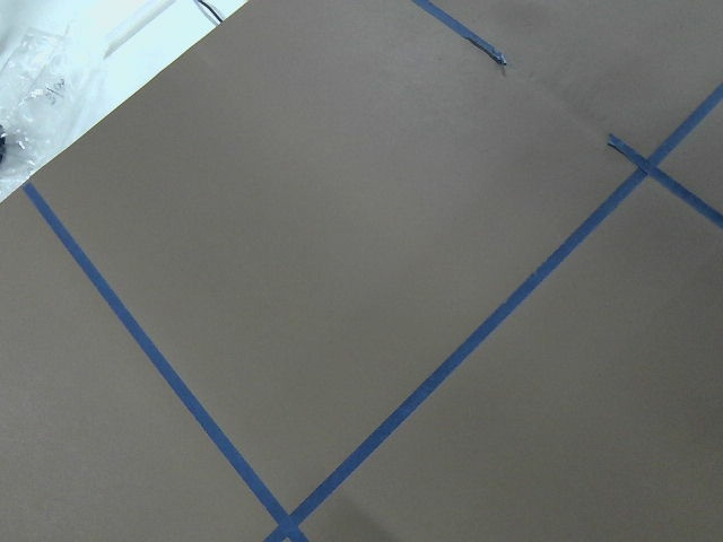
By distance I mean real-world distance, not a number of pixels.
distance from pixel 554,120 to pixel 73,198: 43.7cm
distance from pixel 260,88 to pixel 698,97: 38.8cm
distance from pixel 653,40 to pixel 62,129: 63.0cm
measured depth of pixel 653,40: 46.8cm
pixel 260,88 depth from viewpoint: 49.8cm
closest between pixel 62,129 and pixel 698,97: Pixel 698,97
